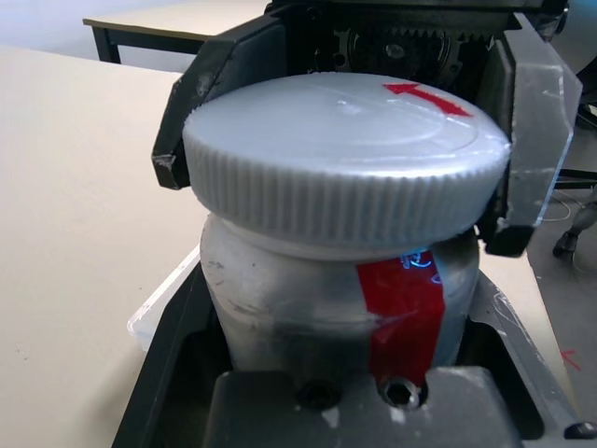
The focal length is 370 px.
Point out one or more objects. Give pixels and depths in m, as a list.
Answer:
- silver bottle [326, 313]: 0.065 m

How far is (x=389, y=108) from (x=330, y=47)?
68 mm

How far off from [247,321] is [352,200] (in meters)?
0.032

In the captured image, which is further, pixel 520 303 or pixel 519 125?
pixel 520 303

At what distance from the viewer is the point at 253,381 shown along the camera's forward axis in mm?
61

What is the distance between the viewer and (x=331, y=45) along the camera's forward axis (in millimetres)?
130

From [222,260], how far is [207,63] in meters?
0.056

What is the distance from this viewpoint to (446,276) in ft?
0.222

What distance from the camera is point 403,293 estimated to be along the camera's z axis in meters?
0.065

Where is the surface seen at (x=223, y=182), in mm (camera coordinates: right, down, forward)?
(-13, -7, 63)

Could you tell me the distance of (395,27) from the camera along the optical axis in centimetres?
11.9

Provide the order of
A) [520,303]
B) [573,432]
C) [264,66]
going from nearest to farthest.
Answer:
[573,432] → [264,66] → [520,303]

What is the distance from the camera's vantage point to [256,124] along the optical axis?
70mm

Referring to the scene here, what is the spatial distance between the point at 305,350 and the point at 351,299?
0.013 meters

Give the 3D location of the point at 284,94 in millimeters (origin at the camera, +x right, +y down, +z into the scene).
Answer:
(-3, -30, 84)

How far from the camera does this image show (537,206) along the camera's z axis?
66 mm

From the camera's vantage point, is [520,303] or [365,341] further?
[520,303]

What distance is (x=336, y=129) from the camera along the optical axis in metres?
0.068
